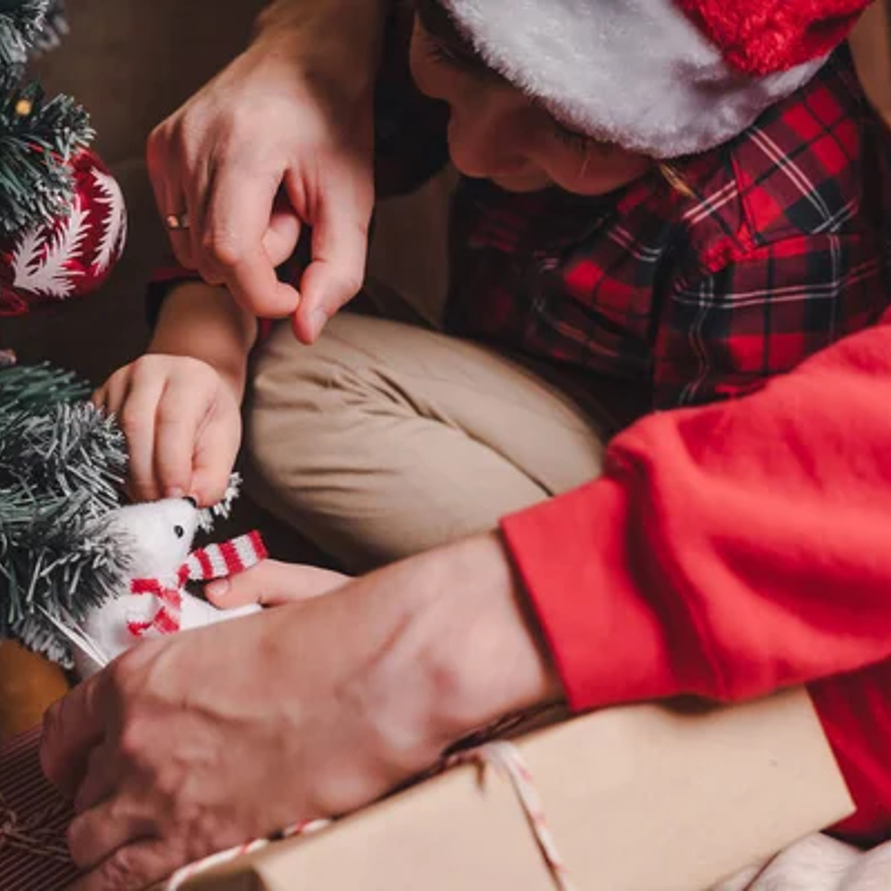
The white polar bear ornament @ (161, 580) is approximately 2.7 inches in width.
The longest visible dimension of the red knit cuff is 3.4 inches.
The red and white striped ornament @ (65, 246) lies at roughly 34.1 inches from the camera.
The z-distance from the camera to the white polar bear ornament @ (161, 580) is 34.1 inches.
